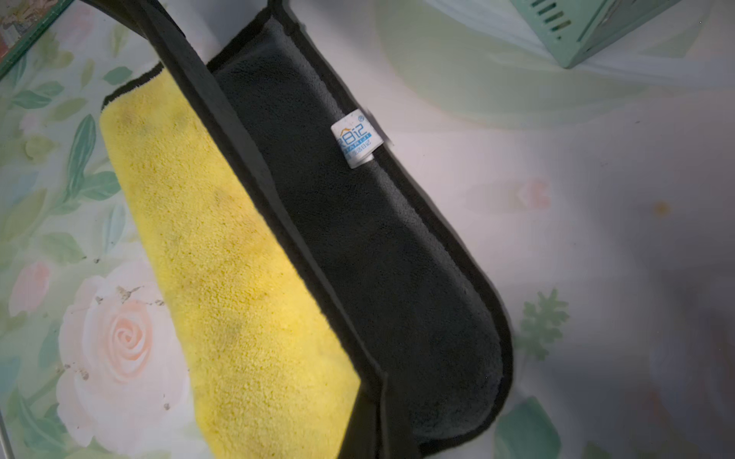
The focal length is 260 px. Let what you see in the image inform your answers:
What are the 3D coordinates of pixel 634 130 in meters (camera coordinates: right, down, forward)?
(0.146, -0.056, 0.142)

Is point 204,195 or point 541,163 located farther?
point 204,195

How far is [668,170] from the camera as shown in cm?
13.7

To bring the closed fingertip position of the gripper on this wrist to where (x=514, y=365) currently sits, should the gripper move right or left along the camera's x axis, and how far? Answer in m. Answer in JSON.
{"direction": "right", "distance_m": 0.075}

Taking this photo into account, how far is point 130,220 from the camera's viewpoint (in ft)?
0.63

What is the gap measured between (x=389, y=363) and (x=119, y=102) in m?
0.27

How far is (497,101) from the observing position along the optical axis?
0.16 m

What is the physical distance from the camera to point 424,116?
0.16 metres

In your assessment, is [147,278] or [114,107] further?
[114,107]

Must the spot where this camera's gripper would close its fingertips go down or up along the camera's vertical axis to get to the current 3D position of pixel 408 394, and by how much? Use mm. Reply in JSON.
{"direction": "down", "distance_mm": 29}

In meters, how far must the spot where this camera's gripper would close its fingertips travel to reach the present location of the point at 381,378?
0.008

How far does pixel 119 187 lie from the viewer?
7.75 inches

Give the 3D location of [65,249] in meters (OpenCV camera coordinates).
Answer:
(-0.236, 0.008, 0.198)

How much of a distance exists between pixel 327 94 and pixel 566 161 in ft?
0.50

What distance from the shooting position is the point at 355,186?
162mm

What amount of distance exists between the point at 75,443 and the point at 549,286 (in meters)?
0.32

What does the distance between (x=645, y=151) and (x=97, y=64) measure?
404 mm

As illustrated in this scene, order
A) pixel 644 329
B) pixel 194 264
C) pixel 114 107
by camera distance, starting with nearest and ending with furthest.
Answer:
pixel 644 329, pixel 194 264, pixel 114 107

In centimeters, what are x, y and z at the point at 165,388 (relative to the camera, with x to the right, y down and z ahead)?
(-13.4, 9.2, 16.8)

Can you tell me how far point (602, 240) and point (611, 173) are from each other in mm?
35

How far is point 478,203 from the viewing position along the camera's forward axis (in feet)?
0.49

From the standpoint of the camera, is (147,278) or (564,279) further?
(147,278)

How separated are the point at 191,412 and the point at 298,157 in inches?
6.54

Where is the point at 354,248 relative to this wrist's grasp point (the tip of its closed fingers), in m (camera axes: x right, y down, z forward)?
(-0.010, -0.044, 0.061)

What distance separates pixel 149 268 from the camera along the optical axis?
0.597 ft

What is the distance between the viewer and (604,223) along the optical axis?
13.8 cm

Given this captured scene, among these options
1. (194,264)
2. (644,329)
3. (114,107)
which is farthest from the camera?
(114,107)
